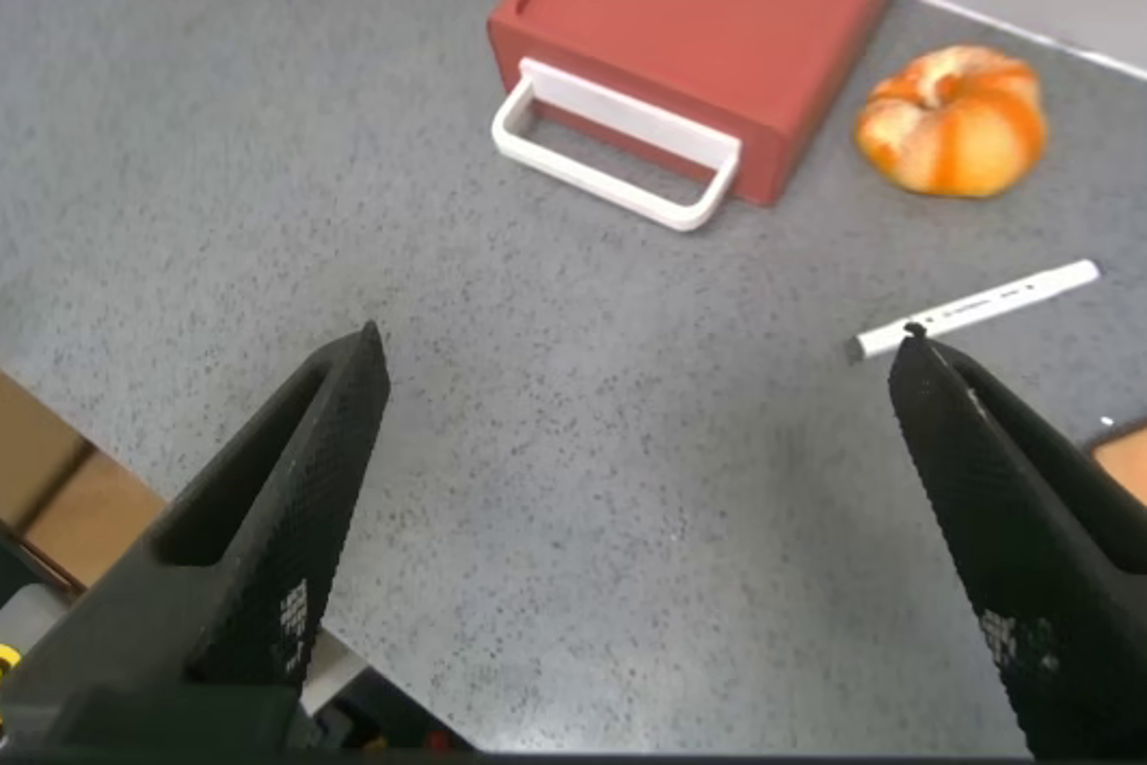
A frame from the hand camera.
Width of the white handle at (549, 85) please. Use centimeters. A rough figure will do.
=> approx. 6 cm
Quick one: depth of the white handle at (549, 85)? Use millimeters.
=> approx. 438 mm
